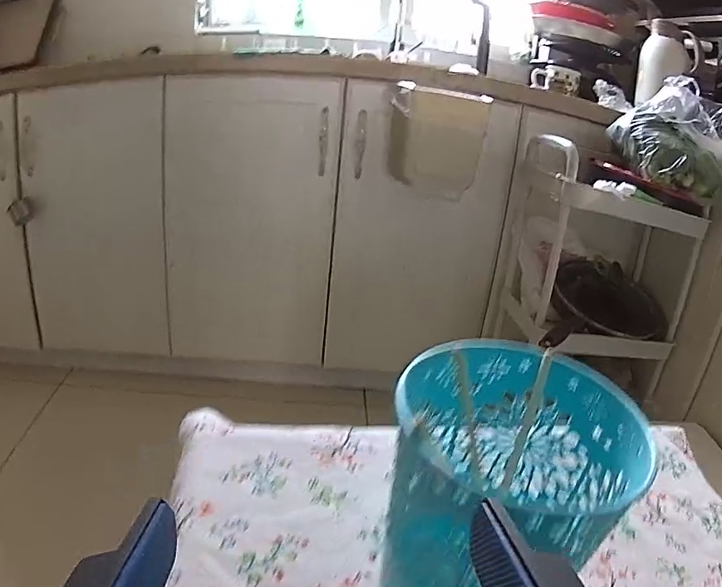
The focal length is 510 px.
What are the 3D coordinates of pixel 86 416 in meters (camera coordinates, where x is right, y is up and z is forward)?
(-0.624, -0.266, 1.021)

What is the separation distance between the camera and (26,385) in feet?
3.593

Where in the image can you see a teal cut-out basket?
(513, 499)

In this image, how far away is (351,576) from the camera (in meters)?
0.293

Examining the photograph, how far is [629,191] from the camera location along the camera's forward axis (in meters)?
0.804

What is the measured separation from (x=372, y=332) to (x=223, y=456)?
0.812m

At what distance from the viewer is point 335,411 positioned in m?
1.165

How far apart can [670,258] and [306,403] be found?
907 mm

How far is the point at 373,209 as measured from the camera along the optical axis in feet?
3.491

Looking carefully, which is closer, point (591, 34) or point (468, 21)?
point (591, 34)

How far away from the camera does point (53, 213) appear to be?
100.7cm

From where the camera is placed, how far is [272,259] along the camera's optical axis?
3.594 ft

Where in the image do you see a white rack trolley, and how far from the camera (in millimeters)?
(636, 207), 809 millimeters

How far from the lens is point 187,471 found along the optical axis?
1.177 feet

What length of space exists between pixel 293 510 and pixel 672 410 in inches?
36.79

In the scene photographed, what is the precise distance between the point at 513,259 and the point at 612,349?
0.967 ft

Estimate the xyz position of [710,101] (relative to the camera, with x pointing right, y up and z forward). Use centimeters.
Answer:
(69.7, 41.2, 79.6)

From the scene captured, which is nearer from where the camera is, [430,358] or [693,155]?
[430,358]

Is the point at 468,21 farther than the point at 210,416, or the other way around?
the point at 468,21
